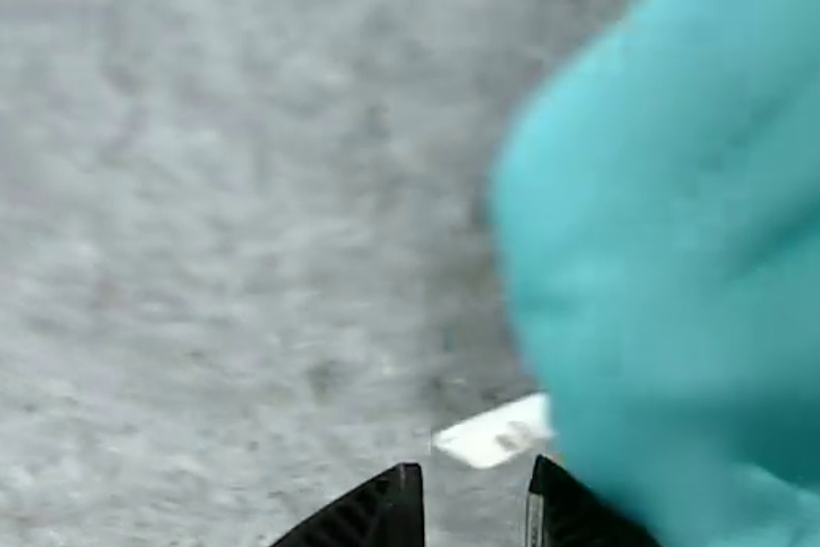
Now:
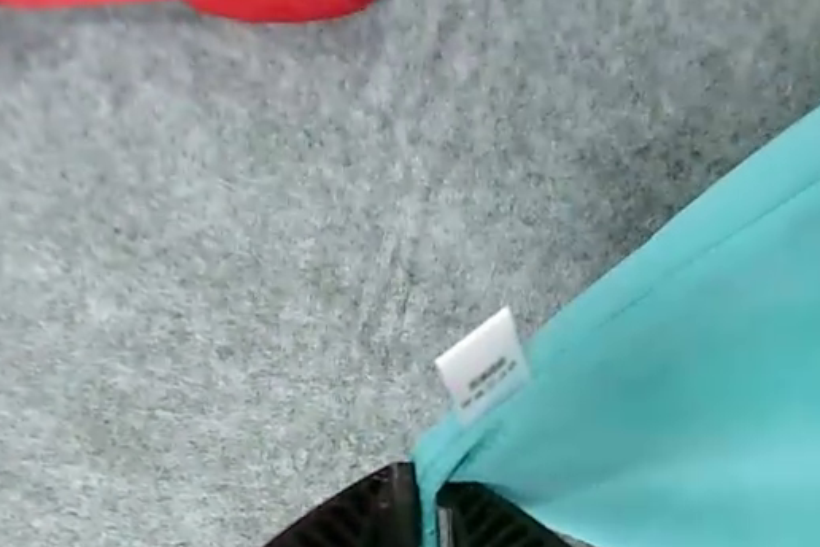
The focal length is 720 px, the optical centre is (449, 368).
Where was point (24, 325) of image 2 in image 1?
out of view
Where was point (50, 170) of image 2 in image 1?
out of view
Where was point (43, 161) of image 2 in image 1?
out of view
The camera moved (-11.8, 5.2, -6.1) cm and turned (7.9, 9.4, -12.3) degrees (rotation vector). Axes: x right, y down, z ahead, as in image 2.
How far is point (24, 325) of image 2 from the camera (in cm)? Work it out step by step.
In image 1: out of view, so can't triangulate
Depth by eye ≈ 19.3 cm
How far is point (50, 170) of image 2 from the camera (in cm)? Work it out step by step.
In image 1: out of view, so can't triangulate
Depth by eye ≈ 17.3 cm
